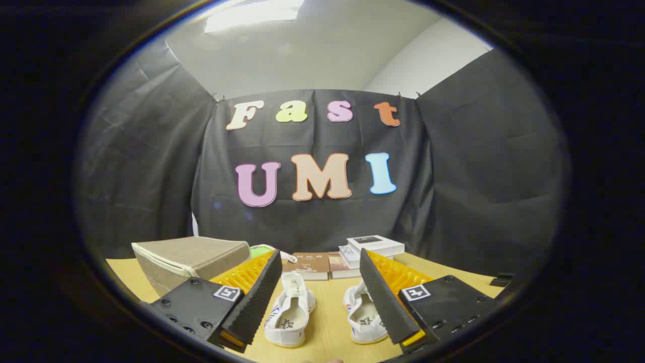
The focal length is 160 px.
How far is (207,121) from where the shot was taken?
1.02 m

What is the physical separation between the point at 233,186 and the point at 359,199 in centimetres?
84.2

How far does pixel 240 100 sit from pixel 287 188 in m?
1.05

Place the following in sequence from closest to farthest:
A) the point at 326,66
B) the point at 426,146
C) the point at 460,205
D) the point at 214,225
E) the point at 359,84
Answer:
the point at 460,205, the point at 214,225, the point at 426,146, the point at 326,66, the point at 359,84

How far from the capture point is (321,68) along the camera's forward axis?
4.743 feet

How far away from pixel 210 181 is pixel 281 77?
4.803 ft

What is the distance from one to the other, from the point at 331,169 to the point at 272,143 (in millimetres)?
460

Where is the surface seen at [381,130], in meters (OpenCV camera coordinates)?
(0.420, -0.498, 1.144)

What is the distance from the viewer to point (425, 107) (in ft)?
3.57

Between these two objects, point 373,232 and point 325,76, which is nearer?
point 373,232

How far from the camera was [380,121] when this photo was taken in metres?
1.16

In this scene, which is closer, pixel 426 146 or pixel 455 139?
pixel 455 139

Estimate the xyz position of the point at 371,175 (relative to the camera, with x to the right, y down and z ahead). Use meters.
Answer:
(0.299, -0.096, 1.067)

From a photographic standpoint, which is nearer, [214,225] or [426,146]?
[214,225]

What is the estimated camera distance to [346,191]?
3.407 feet

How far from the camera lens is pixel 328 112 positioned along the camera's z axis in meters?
1.15

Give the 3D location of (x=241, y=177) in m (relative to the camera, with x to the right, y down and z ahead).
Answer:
(-0.569, -0.077, 1.004)

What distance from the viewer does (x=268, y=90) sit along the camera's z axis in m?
1.44

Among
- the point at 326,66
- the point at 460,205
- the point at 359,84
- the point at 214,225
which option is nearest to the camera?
the point at 460,205

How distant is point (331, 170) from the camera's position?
106.0 cm

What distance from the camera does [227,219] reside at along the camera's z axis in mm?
938

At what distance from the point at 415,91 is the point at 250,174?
1695 millimetres

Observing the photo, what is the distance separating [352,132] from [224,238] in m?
1.24
